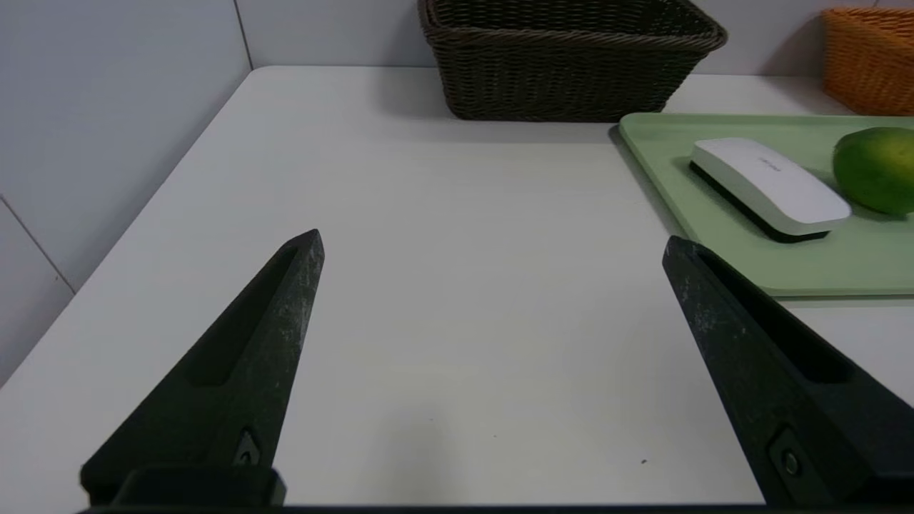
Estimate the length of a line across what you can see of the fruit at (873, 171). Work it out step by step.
Physical size ≈ 6.6 cm
Edges: (873, 128), (873, 209)
Apparent size = 209 - 128 = 81 px
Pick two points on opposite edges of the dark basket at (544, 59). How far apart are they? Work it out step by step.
Physical size ≈ 25.2 cm
Edges: (437, 61), (699, 61)
Apparent size = 699 - 437 = 262 px
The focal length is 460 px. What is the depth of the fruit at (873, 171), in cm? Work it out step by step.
Distance = focal length × physical size / apparent size = 460 × 6.6 / 81 = 37.5 cm
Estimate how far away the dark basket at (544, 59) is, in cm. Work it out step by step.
Distance = focal length × physical size / apparent size = 460 × 25.2 / 262 = 44.2 cm
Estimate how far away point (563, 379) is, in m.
0.258
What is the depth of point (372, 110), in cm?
50.9
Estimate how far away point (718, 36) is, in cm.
43.3
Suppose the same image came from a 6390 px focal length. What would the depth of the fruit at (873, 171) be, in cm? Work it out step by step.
Distance = focal length × physical size / apparent size = 6390 × 6.6 / 81 = 520.7 cm
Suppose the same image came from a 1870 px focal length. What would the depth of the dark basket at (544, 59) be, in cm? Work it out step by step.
Distance = focal length × physical size / apparent size = 1870 × 25.2 / 262 = 179.9 cm
